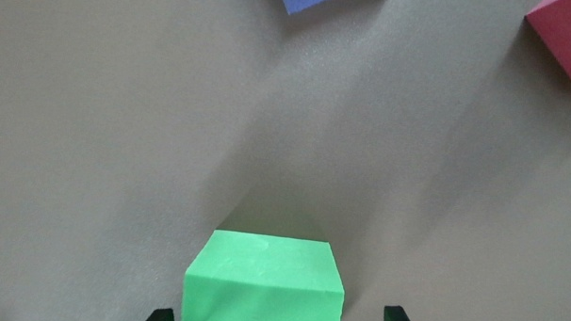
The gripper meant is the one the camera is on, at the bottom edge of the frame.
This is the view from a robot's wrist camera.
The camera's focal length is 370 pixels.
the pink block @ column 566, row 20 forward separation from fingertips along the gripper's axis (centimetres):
1.6
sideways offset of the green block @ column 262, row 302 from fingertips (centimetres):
left 0.5
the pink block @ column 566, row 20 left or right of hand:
right
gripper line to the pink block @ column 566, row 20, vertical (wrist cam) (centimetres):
up 13.3
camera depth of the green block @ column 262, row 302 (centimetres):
13.8
